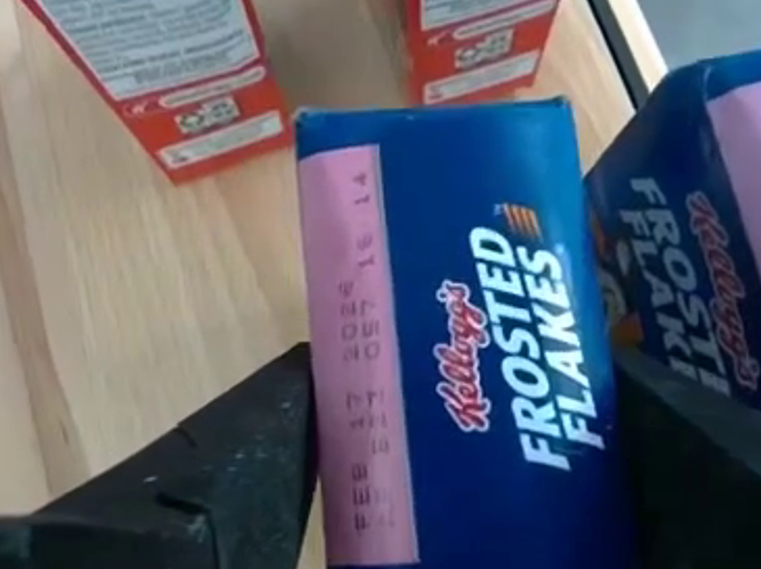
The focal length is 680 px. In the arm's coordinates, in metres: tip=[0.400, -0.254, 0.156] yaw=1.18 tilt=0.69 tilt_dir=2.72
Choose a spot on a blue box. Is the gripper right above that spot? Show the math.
Blue box: at (455, 415)
Where the gripper would land: (475, 377)
Offset right in the picture ≈ -0.005 m
Offset up in the picture ≈ -0.009 m
Picture right, in the arm's axes = (cos(yaw), sin(yaw)) = (cos(1.18), sin(1.18)) = (0.381, 0.925)
Picture up, in the arm's axes = (-sin(yaw), cos(yaw)) = (-0.925, 0.381)
Move = offset right × picture right + offset up × picture up = -0.005 × (0.381, 0.925) + (-0.009) × (-0.925, 0.381) = (0.006, -0.008) m
New position = tip + move = (0.400, -0.254) + (0.006, -0.008) = (0.406, -0.262) m
Distance to move = √(0.006² + (-0.008)²) = 0.010 m
Lined up (within 0.02 m)? 0.010 < 0.02, so yes
